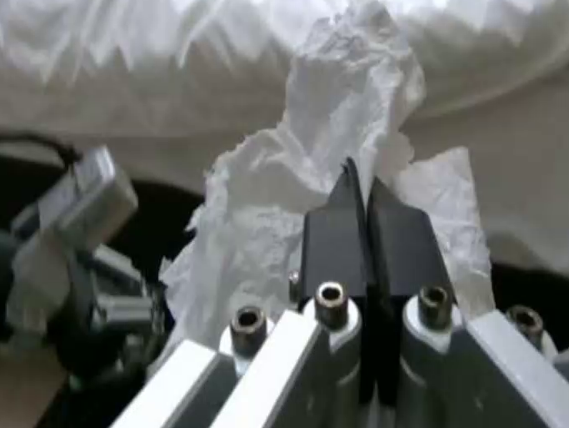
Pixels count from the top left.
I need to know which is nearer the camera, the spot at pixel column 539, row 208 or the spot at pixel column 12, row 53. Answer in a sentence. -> Comparing the spot at pixel column 539, row 208 with the spot at pixel column 12, row 53, the nearer to the camera is the spot at pixel column 539, row 208.
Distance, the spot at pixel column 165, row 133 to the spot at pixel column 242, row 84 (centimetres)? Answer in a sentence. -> The real-world distance between the spot at pixel column 165, row 133 and the spot at pixel column 242, row 84 is approximately 11.4 cm.
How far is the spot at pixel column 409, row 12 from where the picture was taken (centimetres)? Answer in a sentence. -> The z-distance from the camera to the spot at pixel column 409, row 12 is 45.3 cm.
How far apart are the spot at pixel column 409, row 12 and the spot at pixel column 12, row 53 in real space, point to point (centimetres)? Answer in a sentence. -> The spot at pixel column 409, row 12 and the spot at pixel column 12, row 53 are 50.0 cm apart.
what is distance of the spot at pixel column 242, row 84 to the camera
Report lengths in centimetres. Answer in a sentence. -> The distance from the camera to the spot at pixel column 242, row 84 is 50.5 cm.
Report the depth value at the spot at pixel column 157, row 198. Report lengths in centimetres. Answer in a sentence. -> The spot at pixel column 157, row 198 is at a depth of 61.8 cm.
